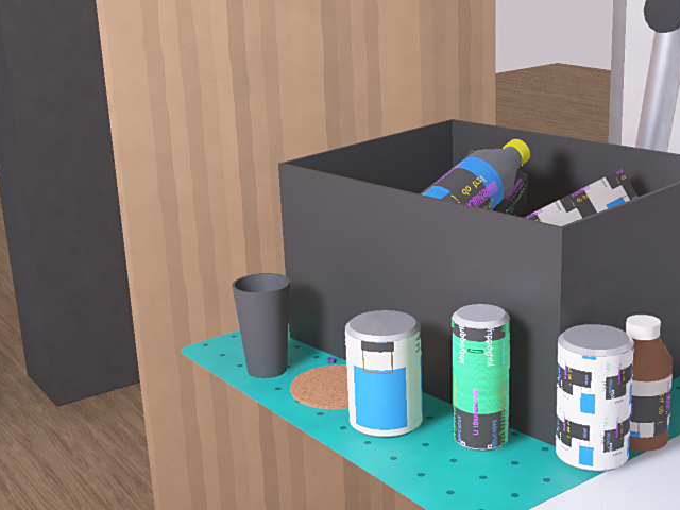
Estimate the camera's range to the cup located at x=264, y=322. 1.18 m.
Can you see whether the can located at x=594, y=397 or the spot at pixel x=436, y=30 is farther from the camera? The spot at pixel x=436, y=30.
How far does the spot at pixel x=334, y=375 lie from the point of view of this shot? 1.20 m.
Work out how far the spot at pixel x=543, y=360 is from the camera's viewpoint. 1.02 m.
